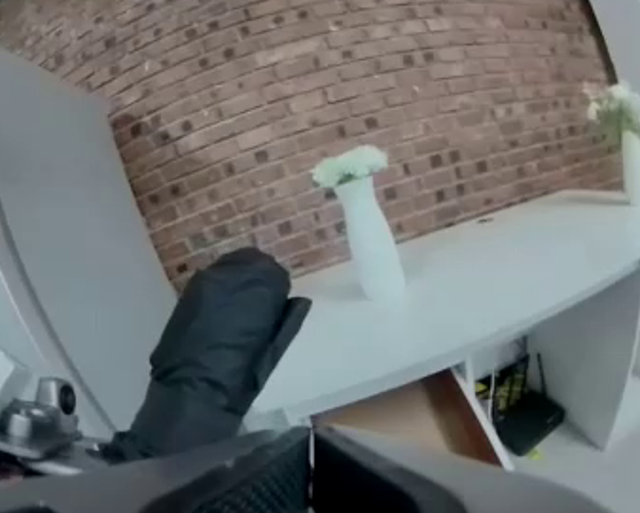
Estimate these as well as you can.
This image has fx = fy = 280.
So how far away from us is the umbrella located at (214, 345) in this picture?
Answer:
Roughly 14.3 cm.
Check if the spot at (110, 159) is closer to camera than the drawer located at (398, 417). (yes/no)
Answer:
No.
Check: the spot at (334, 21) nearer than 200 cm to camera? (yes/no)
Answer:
Yes.
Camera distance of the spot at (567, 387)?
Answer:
Roughly 76.5 cm.
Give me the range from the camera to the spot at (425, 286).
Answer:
Roughly 56.4 cm.
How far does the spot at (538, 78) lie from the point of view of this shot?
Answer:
Roughly 92.0 cm.
